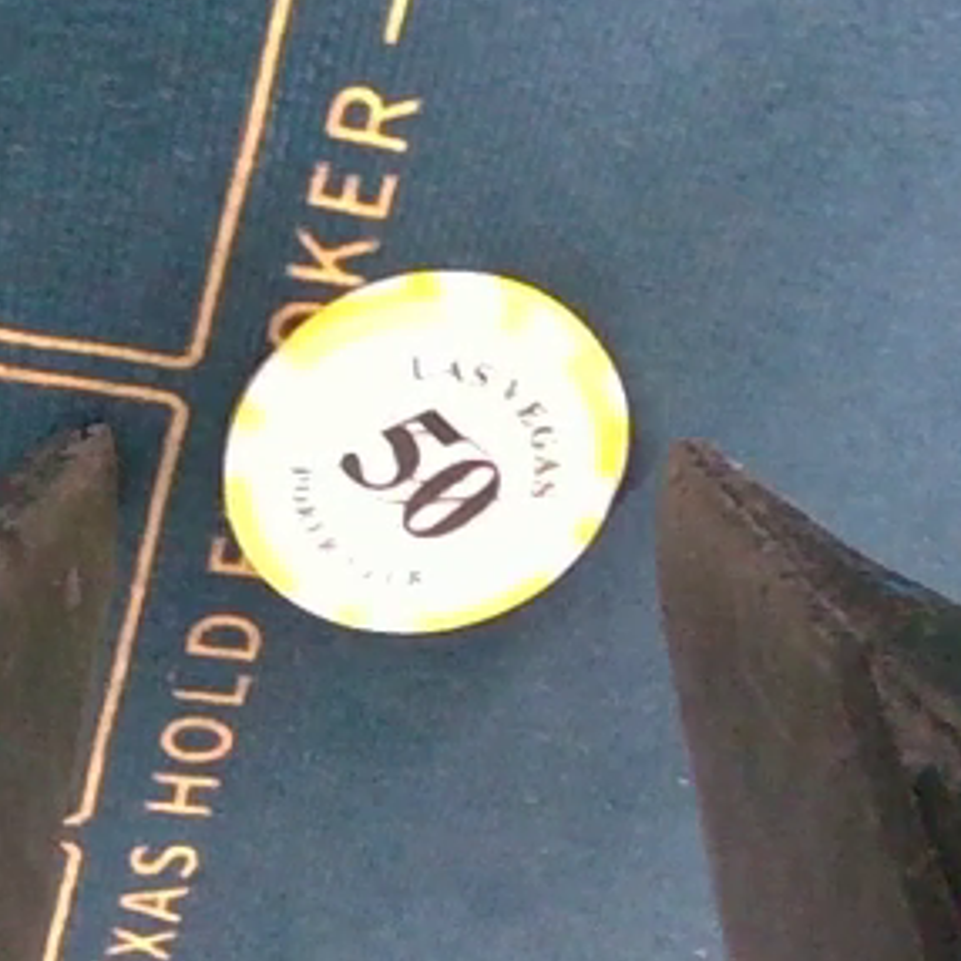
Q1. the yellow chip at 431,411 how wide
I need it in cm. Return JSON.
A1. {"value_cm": 4.1}

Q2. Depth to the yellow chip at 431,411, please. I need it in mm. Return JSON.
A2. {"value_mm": 145}

